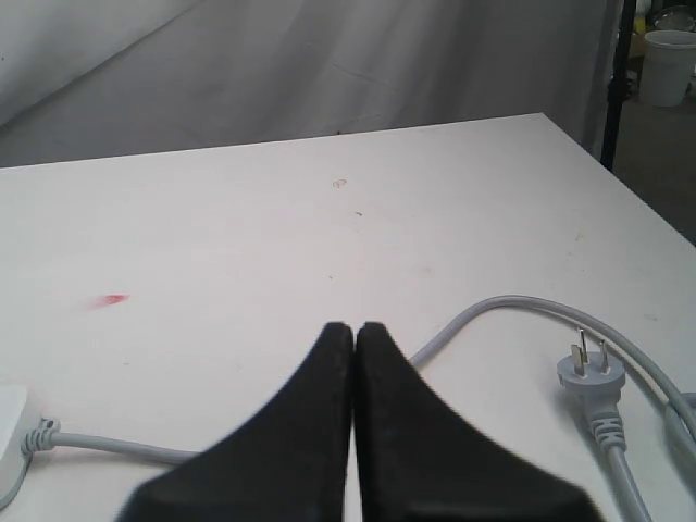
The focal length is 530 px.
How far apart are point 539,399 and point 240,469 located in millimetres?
301

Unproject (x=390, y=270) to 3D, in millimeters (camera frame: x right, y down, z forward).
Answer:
(35, 27, 437)

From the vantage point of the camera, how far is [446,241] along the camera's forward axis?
0.465m

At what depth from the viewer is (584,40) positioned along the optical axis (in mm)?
962

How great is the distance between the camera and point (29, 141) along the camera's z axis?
3.086 ft

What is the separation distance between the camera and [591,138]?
1.078 meters

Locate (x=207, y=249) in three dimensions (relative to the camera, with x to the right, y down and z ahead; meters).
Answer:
(-0.126, 0.011, 0.479)

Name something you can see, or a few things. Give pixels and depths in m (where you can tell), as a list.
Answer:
- strip [9,435]
- grey cord [499,301]
- white bucket [669,65]: 2.018 m

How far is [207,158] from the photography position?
643 mm

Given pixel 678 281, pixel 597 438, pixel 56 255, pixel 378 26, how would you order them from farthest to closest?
pixel 378 26 → pixel 56 255 → pixel 678 281 → pixel 597 438

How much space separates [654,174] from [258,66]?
145.2 cm

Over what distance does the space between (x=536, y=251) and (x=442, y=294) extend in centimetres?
9.7

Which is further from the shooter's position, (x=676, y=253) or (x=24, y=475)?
(x=676, y=253)

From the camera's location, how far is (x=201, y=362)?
365 mm

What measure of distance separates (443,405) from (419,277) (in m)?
0.347

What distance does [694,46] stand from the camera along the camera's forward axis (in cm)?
197.8

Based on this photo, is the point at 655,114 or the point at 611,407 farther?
the point at 655,114

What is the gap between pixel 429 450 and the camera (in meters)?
0.067
